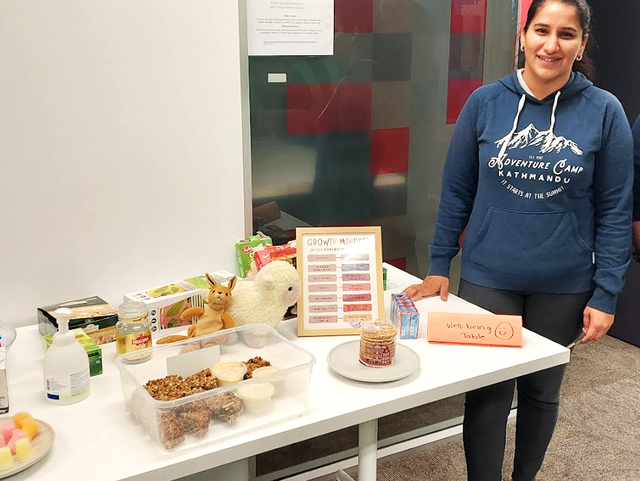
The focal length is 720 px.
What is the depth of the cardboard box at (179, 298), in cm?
182.9
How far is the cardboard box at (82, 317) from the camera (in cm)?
173.0
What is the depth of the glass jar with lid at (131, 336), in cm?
165.3
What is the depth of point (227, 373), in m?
1.463
